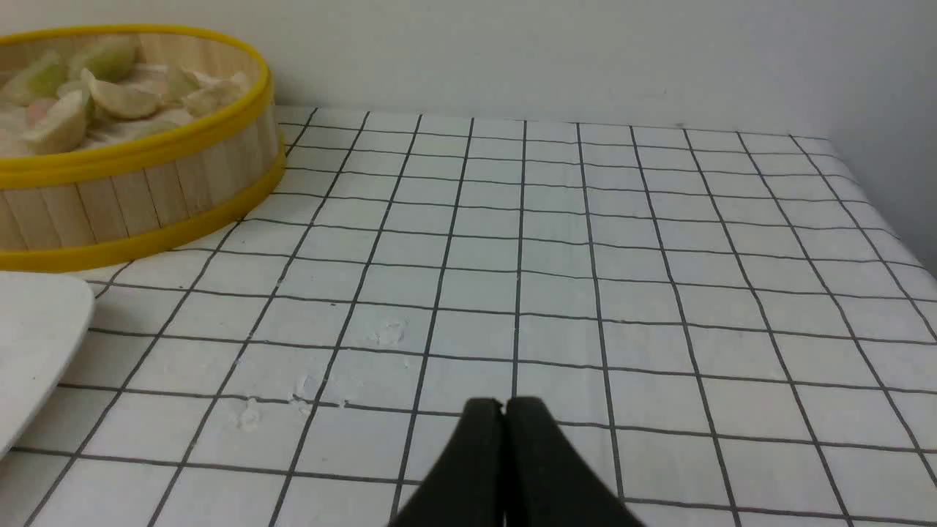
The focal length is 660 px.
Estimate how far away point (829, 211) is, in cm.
48.6
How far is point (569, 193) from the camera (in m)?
0.49
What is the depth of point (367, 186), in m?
0.49
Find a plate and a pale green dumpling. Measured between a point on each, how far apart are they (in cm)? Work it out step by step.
Plate: at (47, 301), depth: about 33.5 cm
Pale green dumpling: at (37, 81), depth: about 46.9 cm
Gap across the image: about 17.5 cm
Depth gap = 46.9 - 33.5 = 13.4 cm
Distance = sqrt(gap across the image^2 + depth gap^2) = sqrt(17.5^2 + 13.4^2) = 22.0 cm
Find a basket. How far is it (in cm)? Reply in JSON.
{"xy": [102, 206], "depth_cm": 37.4}
